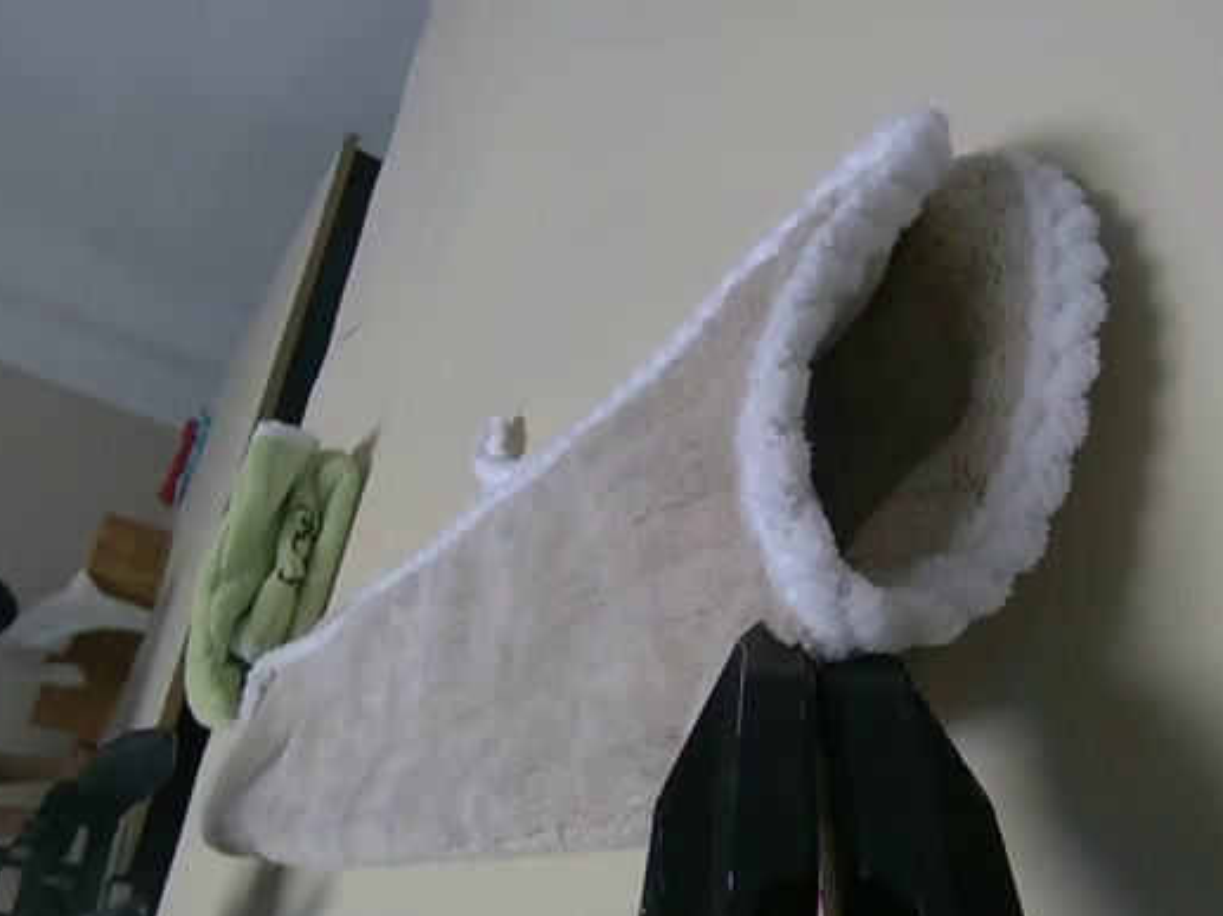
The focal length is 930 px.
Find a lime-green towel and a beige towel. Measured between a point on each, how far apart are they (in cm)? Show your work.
Lime-green towel: at (273, 566), depth ≈ 53.3 cm
Beige towel: at (871, 396), depth ≈ 15.6 cm
Offset in the image plane ≈ 28.1 cm
Depth offset = 53.3 − 15.6 = 37.7 cm
Total distance = √(offset in the image plane² + depth offset²) = √(28.1² + 37.7²) = 47.0 cm
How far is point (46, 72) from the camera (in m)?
1.63
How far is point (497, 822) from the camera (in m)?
0.24
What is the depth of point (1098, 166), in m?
0.15
